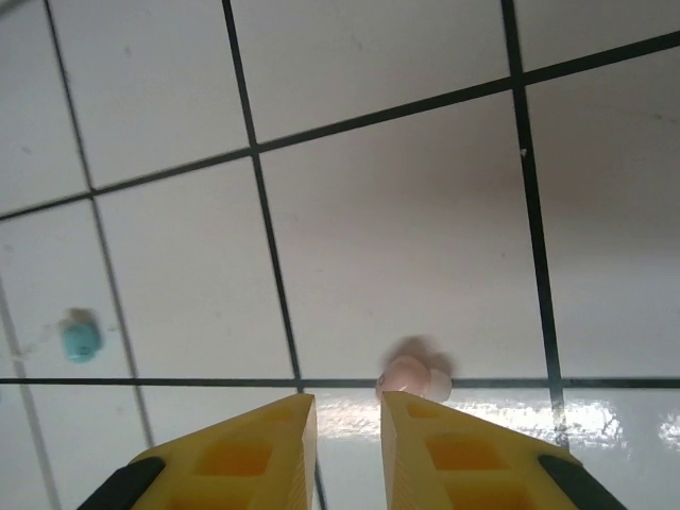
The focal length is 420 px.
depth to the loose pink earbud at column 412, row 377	15.0 cm
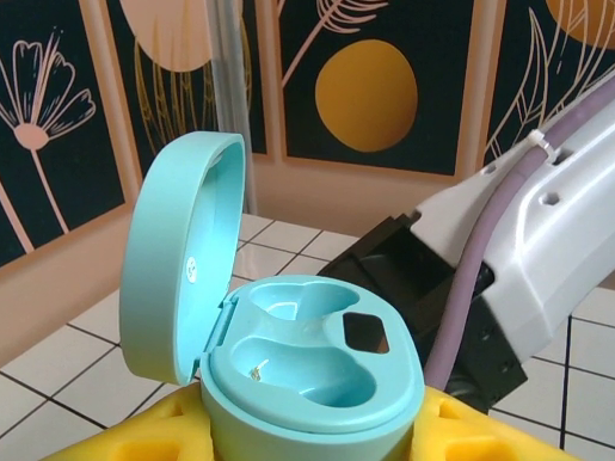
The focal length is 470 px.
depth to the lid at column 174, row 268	6.3 cm
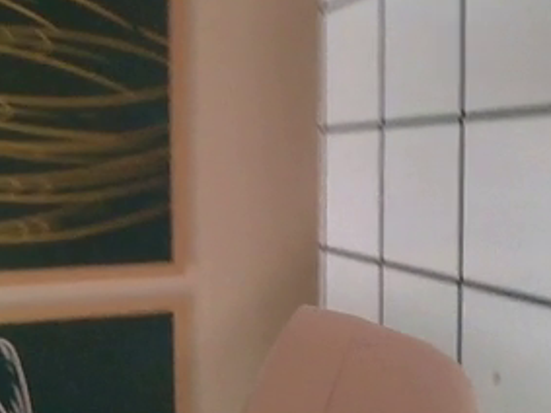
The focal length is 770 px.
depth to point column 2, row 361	65.2 cm
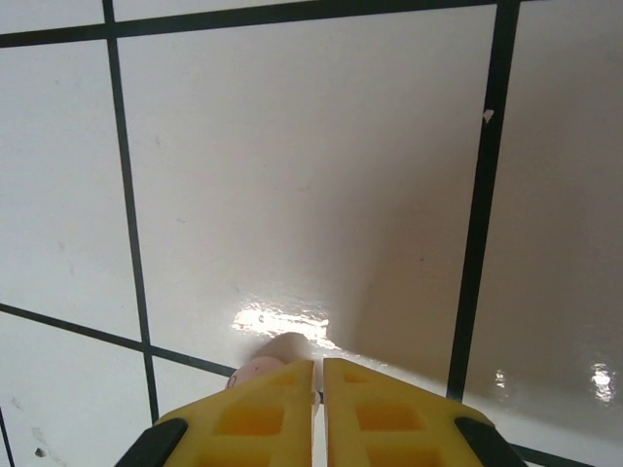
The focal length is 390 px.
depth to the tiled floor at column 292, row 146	9.4 cm
